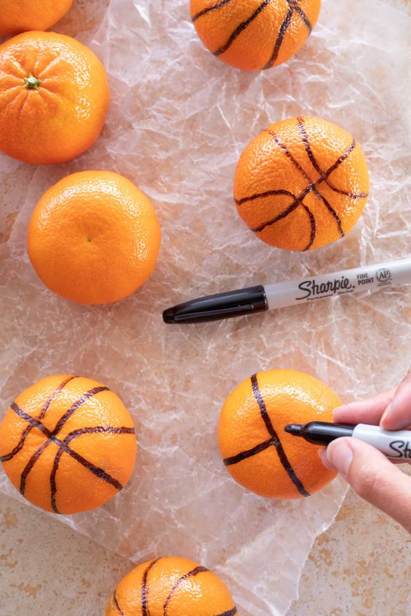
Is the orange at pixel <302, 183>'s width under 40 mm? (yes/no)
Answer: no
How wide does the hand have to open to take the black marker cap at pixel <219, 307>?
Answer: around 11 mm
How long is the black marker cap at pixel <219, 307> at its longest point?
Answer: around 49 mm
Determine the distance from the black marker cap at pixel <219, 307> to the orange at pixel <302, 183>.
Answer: around 73 mm
